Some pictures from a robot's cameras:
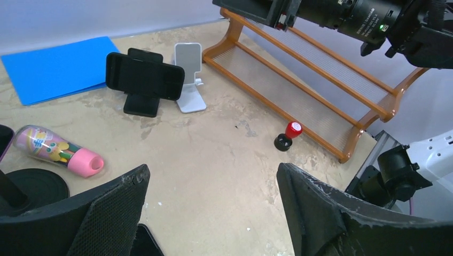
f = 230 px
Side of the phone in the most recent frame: left.
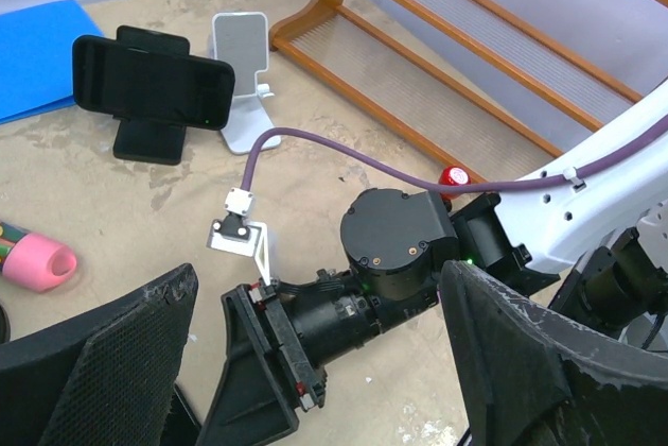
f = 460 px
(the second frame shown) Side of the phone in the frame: left.
